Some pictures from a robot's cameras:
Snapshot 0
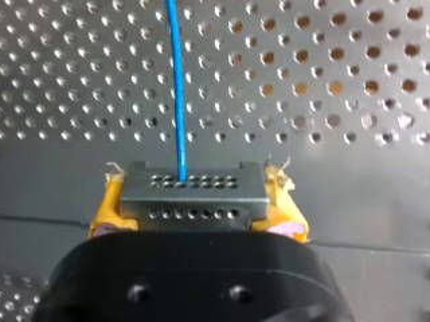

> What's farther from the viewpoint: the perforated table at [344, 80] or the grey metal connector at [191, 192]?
the perforated table
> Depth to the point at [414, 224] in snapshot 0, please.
about 24.9 centimeters
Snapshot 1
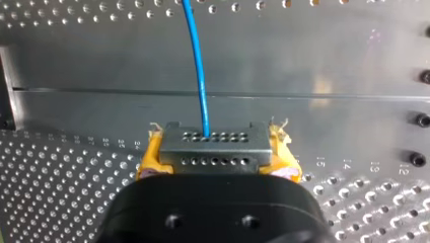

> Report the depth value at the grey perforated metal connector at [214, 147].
about 11.6 centimeters
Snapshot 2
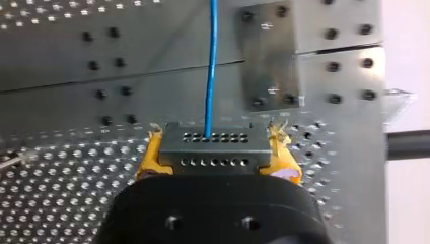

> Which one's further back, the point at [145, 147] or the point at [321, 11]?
the point at [145, 147]
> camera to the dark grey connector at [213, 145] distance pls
about 11.9 centimeters
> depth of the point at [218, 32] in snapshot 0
about 25.9 centimeters
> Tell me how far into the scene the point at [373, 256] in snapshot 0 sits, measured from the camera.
about 25.8 centimeters
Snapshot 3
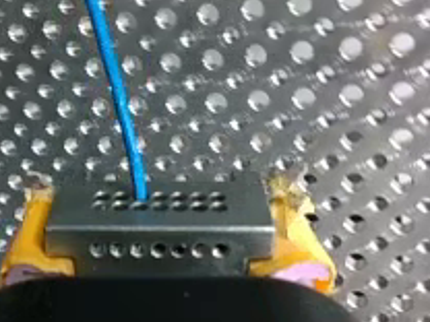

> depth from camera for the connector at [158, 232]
about 11.5 centimeters
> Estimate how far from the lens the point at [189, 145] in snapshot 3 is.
about 30.4 centimeters
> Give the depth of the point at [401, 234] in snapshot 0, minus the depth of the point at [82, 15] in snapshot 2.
-6.7 centimeters
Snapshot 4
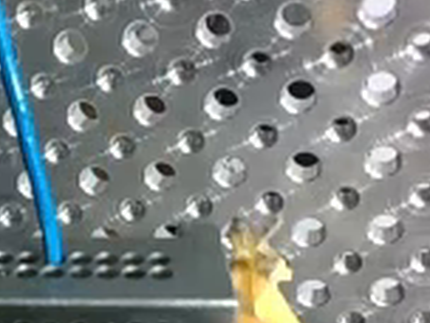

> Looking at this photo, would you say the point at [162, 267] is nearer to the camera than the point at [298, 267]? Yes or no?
yes
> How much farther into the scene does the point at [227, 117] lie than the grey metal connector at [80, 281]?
about 12.2 centimeters
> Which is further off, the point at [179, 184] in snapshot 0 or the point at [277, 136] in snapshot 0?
the point at [277, 136] in snapshot 0
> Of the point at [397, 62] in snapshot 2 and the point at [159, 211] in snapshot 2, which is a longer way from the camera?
the point at [397, 62] in snapshot 2
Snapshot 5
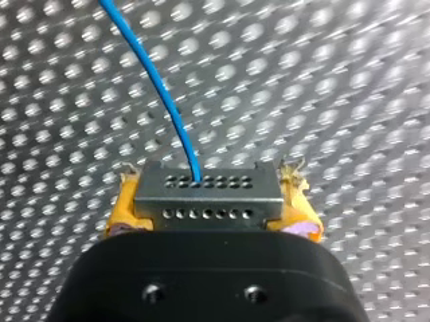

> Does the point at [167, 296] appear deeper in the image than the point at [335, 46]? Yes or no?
no
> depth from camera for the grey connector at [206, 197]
about 11.7 centimeters
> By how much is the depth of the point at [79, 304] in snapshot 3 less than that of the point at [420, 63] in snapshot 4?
14.6 centimeters
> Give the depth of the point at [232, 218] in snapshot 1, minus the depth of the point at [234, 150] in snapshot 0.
-19.7 centimeters
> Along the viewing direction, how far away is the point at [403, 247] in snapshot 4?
about 24.7 centimeters
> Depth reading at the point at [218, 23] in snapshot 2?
about 29.8 centimeters
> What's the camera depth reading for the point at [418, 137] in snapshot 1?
about 22.2 centimeters
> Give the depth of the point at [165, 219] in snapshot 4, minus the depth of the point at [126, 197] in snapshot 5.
12.8 centimeters
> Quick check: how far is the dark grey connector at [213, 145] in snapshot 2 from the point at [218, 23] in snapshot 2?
about 20.9 centimeters
